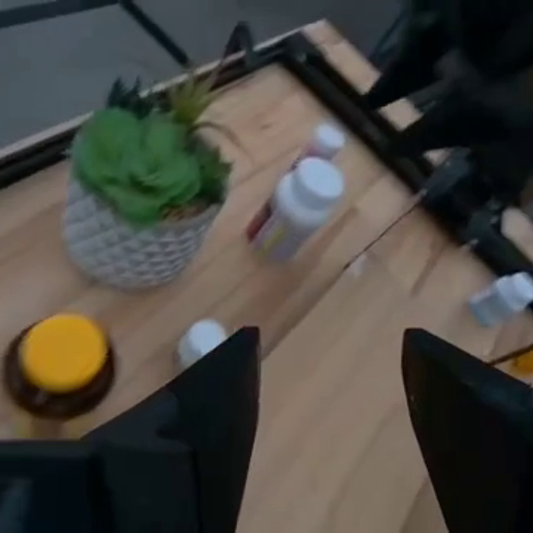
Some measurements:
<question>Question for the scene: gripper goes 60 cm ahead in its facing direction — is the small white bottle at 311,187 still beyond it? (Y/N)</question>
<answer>N</answer>
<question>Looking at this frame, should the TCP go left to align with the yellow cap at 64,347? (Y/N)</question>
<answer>Y</answer>
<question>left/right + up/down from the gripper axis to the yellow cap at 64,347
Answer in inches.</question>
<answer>left: 6.1, down: 3.5</answer>
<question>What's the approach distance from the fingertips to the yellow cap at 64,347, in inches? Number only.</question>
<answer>6.5</answer>
